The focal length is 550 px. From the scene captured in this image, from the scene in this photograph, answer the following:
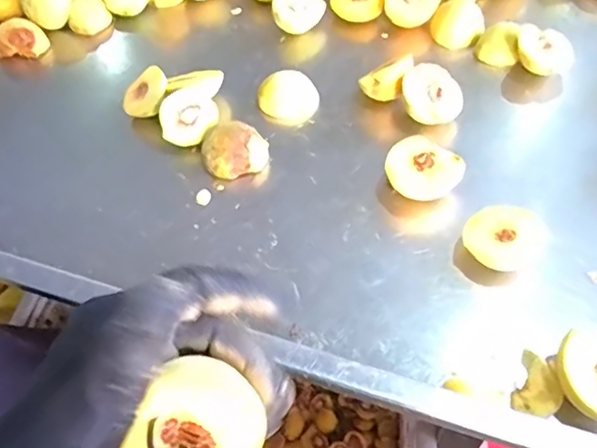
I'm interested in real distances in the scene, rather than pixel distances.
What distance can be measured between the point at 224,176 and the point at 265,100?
0.114 meters

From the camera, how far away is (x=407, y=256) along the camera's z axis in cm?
50.7

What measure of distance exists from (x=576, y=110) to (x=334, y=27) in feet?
1.038

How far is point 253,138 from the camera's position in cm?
57.2

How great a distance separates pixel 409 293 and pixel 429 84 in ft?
0.786

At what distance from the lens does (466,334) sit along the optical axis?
46.1 centimetres

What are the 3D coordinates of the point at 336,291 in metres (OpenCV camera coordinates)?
(0.034, 0.061, 0.493)

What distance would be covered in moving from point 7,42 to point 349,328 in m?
0.578

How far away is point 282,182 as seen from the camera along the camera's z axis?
0.574 metres

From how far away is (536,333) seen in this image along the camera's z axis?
0.454m

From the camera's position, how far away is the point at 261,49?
70.1 cm

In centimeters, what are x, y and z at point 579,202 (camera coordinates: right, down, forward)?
(28.4, -2.2, 55.8)

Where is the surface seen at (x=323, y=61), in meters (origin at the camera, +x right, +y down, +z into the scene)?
(0.032, -0.206, 0.698)

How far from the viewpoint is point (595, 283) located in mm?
487

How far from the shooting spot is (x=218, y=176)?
0.574 metres

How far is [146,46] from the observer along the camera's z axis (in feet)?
2.570

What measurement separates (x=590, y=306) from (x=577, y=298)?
11 millimetres

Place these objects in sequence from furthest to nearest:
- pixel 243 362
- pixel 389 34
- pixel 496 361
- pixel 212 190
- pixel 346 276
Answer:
pixel 389 34 → pixel 212 190 → pixel 346 276 → pixel 496 361 → pixel 243 362

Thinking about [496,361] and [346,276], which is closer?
[496,361]

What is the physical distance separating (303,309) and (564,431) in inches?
8.67

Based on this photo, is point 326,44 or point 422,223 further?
point 326,44

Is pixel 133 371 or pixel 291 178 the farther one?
pixel 291 178

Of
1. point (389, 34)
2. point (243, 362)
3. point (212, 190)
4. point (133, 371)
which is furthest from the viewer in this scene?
point (389, 34)
